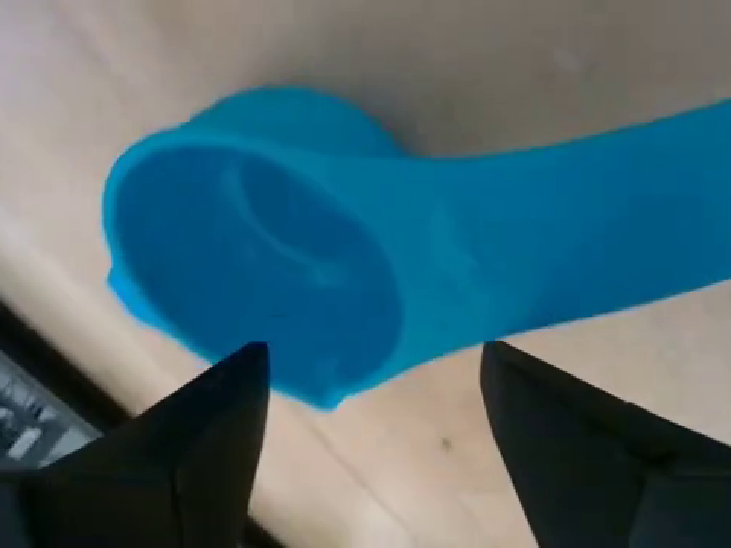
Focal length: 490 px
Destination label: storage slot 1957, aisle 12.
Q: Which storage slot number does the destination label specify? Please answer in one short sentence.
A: The destination label specifies storage slot 1957.
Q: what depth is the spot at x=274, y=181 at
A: Roughly 120 millimeters.
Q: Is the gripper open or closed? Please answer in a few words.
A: The gripper is open.
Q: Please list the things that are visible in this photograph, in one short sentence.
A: A blue scoop with a handle, a light wooden surface, two black gripper fingers and part of a dark-edged object at the lower left are visible.
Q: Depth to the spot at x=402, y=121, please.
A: Roughly 110 millimeters.
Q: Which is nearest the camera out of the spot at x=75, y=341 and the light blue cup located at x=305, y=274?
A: The light blue cup located at x=305, y=274.
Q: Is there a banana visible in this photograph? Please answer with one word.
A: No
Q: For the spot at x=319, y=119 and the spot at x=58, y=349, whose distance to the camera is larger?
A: The spot at x=58, y=349.
